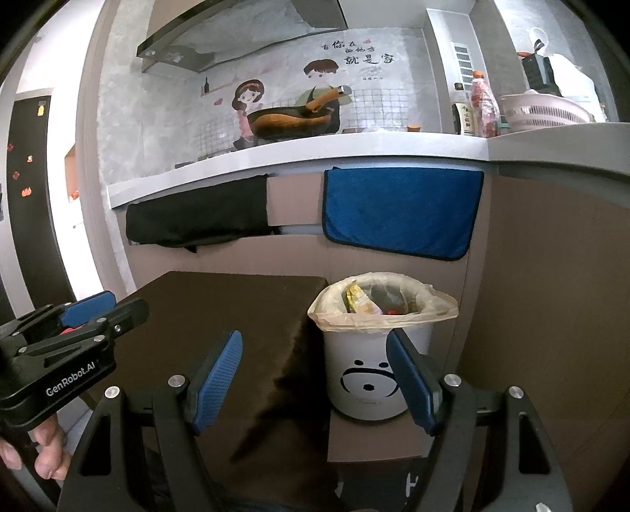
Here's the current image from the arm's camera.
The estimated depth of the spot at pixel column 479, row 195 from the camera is 45 centimetres.
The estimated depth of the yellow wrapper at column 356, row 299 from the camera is 51 centimetres.
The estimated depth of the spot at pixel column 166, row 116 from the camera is 98 centimetres.
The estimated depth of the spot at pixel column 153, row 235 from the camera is 72 centimetres.
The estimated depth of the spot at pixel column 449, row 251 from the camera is 52 centimetres.
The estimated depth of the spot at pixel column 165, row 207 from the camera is 68 centimetres.
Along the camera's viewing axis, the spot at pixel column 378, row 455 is 39 centimetres out.
